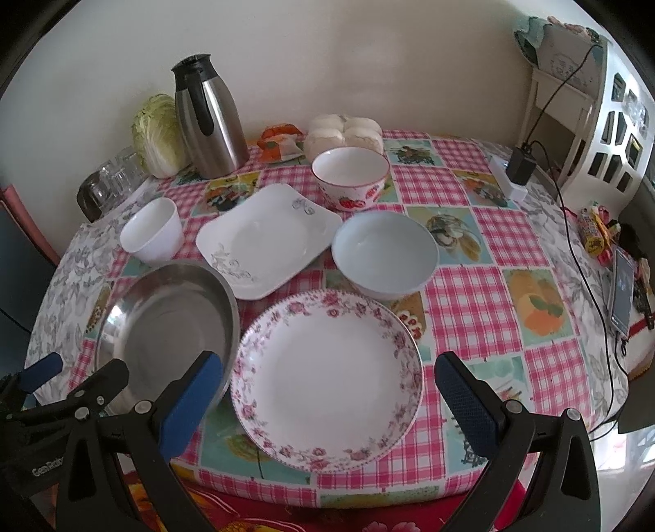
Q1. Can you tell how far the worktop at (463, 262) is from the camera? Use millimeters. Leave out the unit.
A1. 304

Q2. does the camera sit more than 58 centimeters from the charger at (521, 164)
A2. no

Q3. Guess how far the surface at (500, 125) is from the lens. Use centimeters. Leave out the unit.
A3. 48.6

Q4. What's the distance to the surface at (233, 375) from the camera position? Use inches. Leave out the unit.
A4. 8.6

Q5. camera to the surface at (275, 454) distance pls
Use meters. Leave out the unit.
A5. 0.176

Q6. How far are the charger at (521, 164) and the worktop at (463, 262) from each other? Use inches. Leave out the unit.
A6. 10.1

